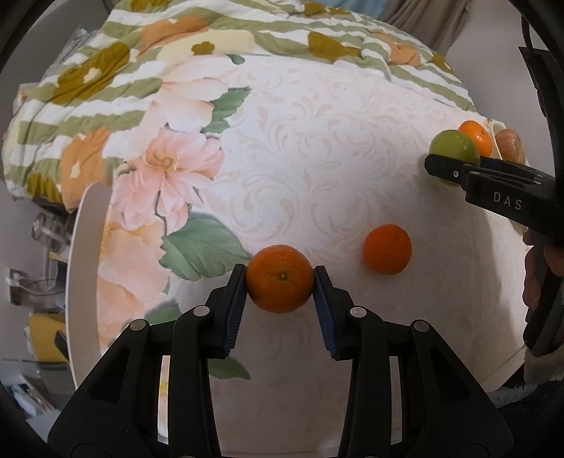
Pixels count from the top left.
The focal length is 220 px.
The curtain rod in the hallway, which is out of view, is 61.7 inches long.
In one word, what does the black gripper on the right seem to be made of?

Plastic

Guess how far the tangerine at (280,278) is from the lens. (in centimeters) Just the number.

9.9

Is the spot at (426,172) at a shallower depth than the spot at (238,340)? Reply YES or NO.

NO.

Tell me how far it is between the tangerine at (280,278) and the spot at (238,340). (in centimeters) Just the number.

6.8

Need depth of the spot at (210,171) from the camera. (in centimeters) Just the number.

16.2

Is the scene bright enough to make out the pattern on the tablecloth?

Yes, the lighting is bright enough to see the pattern clearly.

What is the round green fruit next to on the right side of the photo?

It is next to an orange fruit and the black gripper.

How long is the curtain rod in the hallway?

The curtain rod in the hallway is 61.7 inches long.

